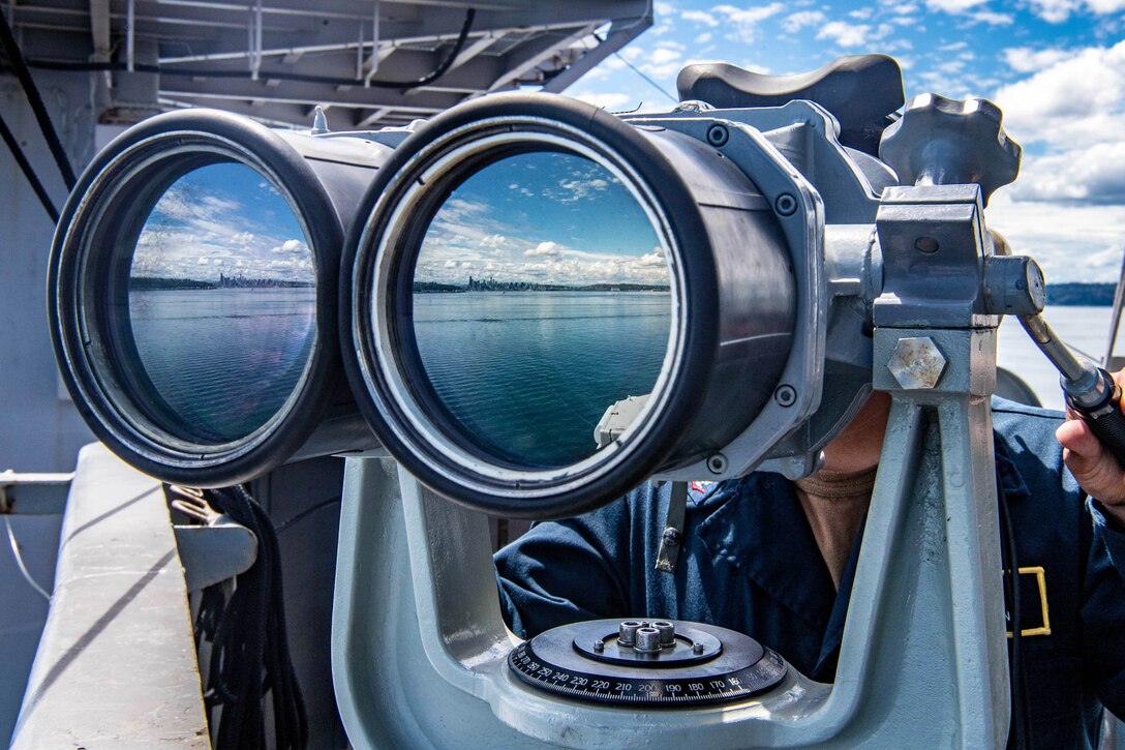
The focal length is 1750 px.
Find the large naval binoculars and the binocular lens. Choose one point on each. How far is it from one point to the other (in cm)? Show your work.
Large naval binoculars: pixel (577, 380), depth ≈ 66.1 cm
Binocular lens: pixel (540, 304), depth ≈ 66.6 cm
Gap across the image ≈ 3.2 cm
Depth gap = 66.6 − 66.1 = 0.5 cm
Distance = √(gap across the image² + depth gap²) = √(3.2² + 0.5²) = 3.2 cm
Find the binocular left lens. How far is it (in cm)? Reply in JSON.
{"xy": [206, 296], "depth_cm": 72.4}
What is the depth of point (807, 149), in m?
0.72
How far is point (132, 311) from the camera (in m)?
0.74
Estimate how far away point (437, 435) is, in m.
0.66
